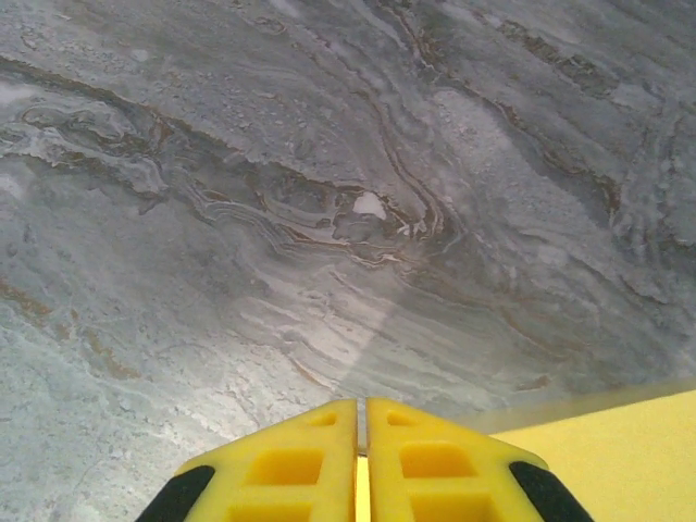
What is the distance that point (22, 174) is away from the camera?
9.09 inches

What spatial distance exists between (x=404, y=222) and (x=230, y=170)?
0.114 meters

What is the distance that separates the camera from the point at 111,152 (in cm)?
24.8

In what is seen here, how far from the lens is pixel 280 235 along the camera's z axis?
25.4 centimetres

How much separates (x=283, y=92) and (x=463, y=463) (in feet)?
0.910

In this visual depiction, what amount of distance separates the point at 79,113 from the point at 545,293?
12.31 inches

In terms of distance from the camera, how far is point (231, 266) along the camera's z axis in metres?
0.240

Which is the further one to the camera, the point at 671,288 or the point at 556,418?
the point at 671,288

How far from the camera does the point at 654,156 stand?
361 mm

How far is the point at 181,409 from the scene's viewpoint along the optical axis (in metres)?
0.208

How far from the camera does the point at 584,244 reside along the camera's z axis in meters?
0.307

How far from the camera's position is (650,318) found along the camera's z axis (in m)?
0.296

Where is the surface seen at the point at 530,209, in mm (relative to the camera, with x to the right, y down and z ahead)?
(128, -38, 307)

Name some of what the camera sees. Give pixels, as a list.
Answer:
- yellow box (609, 446)

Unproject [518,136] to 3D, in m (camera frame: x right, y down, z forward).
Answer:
(0.128, -0.097, 0.331)

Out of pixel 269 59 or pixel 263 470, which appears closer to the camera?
pixel 263 470

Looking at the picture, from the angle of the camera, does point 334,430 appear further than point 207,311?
No

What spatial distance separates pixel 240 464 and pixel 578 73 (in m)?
0.431
